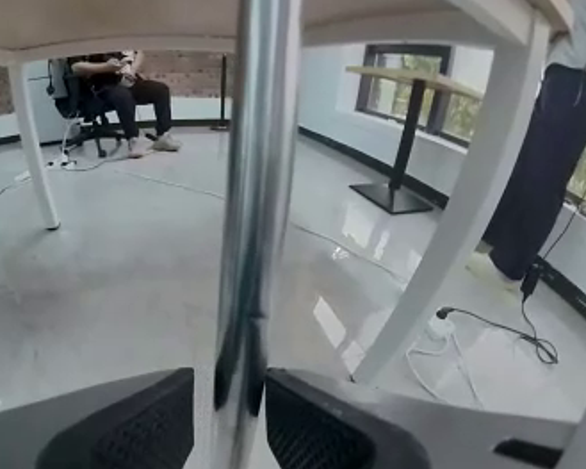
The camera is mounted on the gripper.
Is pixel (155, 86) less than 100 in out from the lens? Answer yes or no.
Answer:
Yes
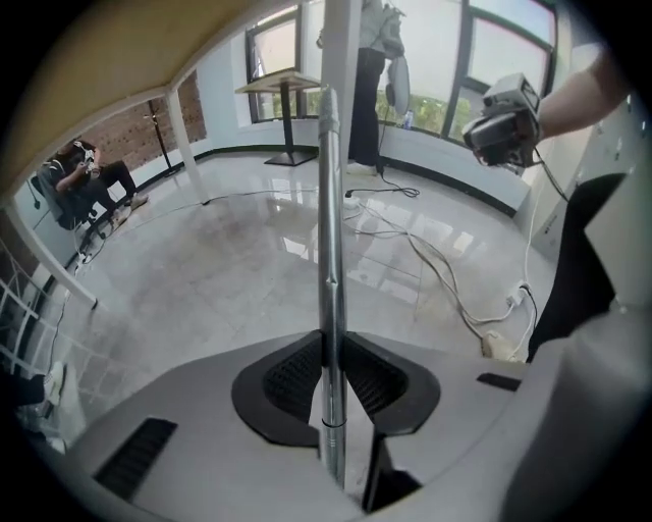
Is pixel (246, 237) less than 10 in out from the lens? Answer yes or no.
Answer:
No
